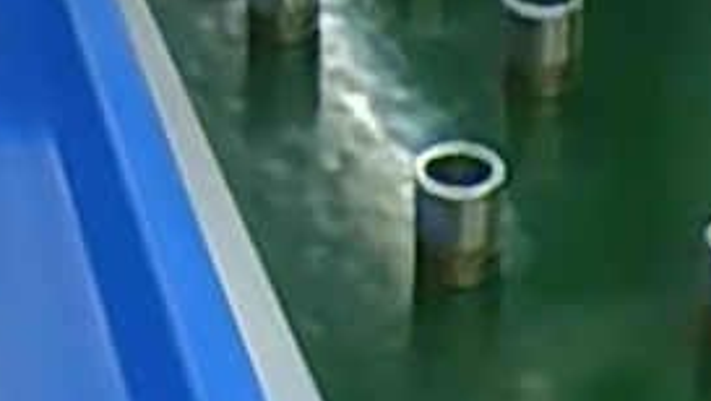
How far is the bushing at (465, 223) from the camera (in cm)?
50.9
